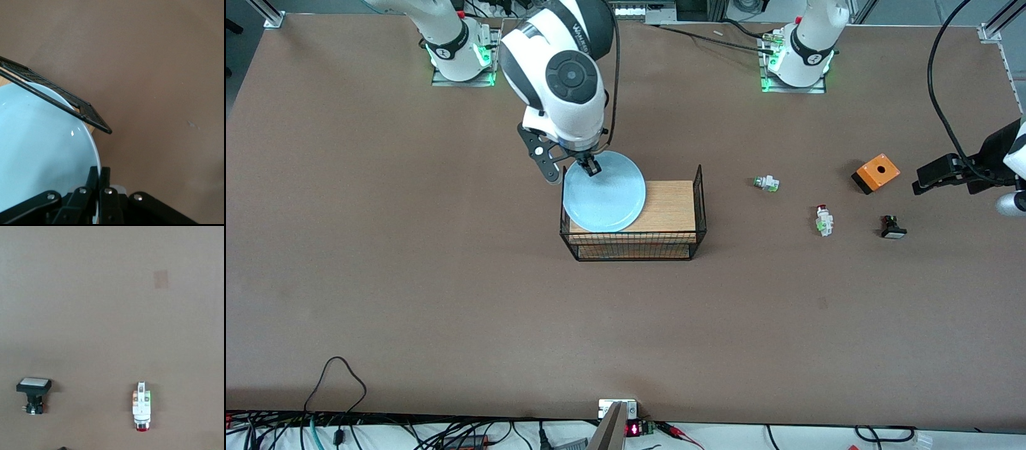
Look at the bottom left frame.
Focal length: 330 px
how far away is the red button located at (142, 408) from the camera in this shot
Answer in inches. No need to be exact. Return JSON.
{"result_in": 22}
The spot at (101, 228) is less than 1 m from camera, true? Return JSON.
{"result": true}
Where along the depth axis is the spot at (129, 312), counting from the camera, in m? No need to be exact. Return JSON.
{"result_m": 0.57}
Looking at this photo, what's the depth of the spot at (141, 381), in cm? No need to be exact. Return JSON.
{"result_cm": 58}
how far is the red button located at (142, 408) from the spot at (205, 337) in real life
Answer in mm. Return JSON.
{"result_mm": 163}
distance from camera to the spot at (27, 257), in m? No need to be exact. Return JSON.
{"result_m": 0.58}
